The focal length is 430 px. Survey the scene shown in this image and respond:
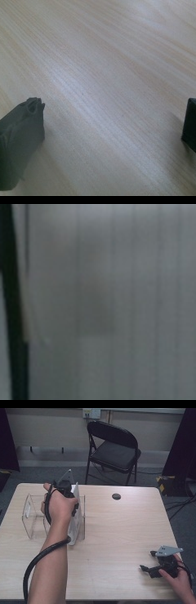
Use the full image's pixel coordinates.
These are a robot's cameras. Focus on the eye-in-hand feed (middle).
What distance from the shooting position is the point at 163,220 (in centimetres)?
6.1

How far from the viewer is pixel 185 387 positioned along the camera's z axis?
64 millimetres

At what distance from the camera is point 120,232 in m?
0.060

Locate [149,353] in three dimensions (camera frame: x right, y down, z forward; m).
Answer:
(0.008, 0.008, 0.063)

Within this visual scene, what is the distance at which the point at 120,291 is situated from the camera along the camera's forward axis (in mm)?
61

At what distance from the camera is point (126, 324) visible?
0.062m

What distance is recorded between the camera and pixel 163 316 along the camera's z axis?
2.46 inches

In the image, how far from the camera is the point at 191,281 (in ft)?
0.204

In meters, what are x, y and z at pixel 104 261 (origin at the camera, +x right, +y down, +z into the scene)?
(0.001, -0.006, 0.061)

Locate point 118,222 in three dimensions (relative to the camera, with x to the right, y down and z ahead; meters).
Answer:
(0.003, -0.011, 0.060)

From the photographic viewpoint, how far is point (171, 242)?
0.200 feet

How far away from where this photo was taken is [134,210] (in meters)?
0.060
